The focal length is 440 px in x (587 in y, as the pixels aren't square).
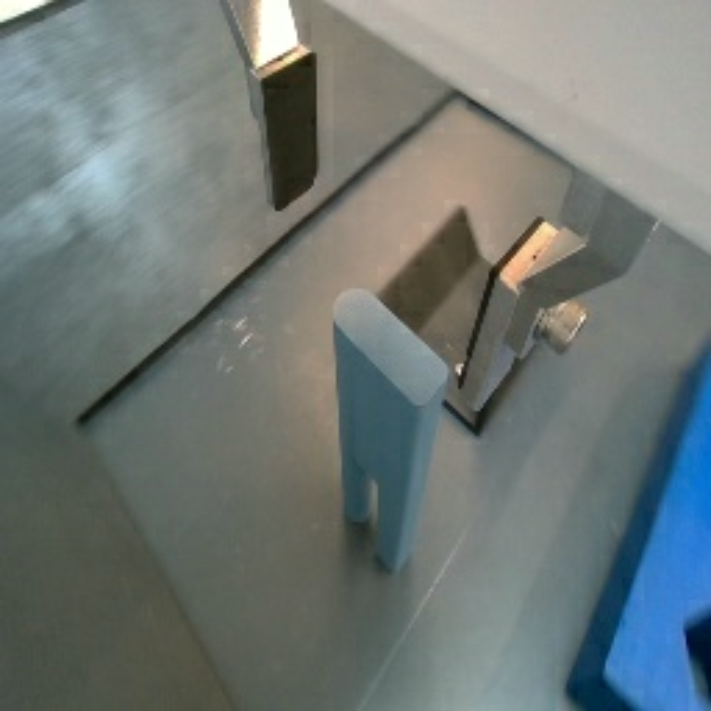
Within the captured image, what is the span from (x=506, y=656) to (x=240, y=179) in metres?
0.348

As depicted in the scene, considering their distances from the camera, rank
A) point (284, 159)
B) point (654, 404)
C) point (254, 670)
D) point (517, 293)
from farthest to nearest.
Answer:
point (654, 404) → point (254, 670) → point (284, 159) → point (517, 293)

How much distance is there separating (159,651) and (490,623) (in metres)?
0.193

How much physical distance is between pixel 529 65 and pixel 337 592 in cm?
25.5

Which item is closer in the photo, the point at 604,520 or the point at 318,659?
the point at 318,659

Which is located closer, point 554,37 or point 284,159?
point 554,37

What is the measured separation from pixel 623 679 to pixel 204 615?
0.230 meters

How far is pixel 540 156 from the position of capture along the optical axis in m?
0.480

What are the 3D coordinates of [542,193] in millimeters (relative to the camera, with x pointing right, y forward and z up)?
(204, 452, 130)

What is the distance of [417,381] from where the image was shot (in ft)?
0.542

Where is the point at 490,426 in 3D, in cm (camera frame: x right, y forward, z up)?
(10.7, 32.6, -3.8)

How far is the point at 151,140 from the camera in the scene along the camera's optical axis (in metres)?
0.358

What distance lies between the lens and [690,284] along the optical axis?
0.388m

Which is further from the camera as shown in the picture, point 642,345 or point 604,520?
point 642,345

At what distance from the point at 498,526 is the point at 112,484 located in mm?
271

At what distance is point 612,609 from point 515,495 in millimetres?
77

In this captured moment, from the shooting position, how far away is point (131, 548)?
0.275 metres

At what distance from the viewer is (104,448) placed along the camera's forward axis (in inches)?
12.75

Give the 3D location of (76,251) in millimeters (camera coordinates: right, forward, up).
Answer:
(-207, 329, 61)

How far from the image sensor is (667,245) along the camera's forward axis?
16.23 inches

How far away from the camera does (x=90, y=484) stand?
29.1cm

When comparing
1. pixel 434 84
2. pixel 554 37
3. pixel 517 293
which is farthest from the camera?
pixel 434 84

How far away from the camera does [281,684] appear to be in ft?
0.825
